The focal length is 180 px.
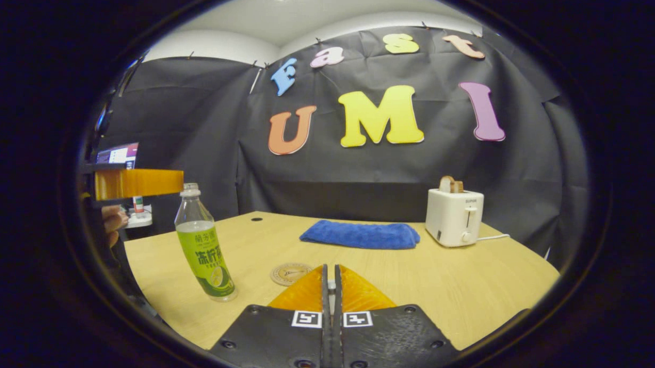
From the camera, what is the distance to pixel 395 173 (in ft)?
2.02

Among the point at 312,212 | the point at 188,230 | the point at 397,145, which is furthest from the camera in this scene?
the point at 312,212

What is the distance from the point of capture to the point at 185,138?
916 millimetres

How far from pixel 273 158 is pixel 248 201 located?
370 mm

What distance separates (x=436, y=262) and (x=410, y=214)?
339 mm

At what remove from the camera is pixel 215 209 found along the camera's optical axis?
92.9 cm

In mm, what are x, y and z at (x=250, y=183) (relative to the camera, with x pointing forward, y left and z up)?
(1028, 477, 15)

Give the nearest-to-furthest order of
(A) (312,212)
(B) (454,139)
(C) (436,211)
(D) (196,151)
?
(C) (436,211) < (B) (454,139) < (A) (312,212) < (D) (196,151)

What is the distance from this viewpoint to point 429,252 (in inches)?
13.58

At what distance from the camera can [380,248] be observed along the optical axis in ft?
1.32

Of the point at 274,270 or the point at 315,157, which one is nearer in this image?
the point at 274,270

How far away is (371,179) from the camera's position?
2.174 ft

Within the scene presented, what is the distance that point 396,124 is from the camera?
1.993 ft

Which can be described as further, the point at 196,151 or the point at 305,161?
the point at 196,151

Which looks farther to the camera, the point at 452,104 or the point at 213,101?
the point at 213,101

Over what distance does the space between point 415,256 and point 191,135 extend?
142.8 centimetres

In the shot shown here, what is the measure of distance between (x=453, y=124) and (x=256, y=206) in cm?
110.6

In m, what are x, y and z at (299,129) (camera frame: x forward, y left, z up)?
(0.853, 0.138, 0.317)

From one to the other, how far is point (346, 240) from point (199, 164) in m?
1.03

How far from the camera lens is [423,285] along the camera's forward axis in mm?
217

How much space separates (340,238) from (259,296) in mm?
302

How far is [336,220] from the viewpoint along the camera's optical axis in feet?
2.38

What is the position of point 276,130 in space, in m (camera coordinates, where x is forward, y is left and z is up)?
(0.932, 0.283, 0.353)
